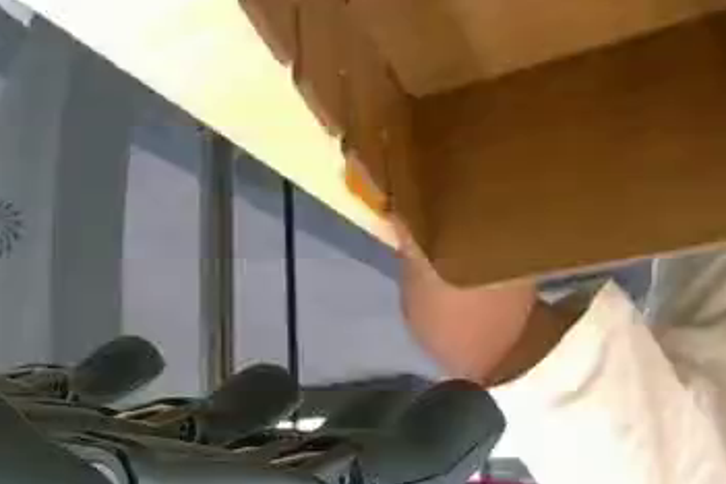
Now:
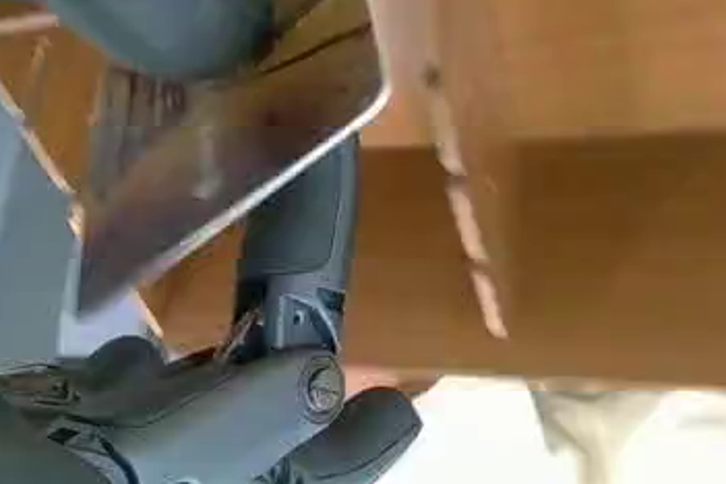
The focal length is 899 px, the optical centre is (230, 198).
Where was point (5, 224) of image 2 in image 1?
[54, 272]
